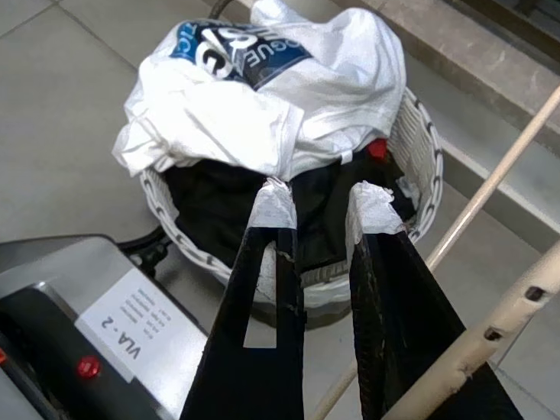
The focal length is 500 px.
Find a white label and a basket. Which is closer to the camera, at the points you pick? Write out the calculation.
White label: at (133, 324), depth ≈ 59.1 cm
Basket: at (415, 140), depth ≈ 65.5 cm
Comparison: 59.1 < 65.5
Closer: white label
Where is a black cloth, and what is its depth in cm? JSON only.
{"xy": [214, 189], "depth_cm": 63.0}
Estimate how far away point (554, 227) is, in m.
0.862
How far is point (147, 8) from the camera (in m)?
1.128
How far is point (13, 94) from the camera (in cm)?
102.0
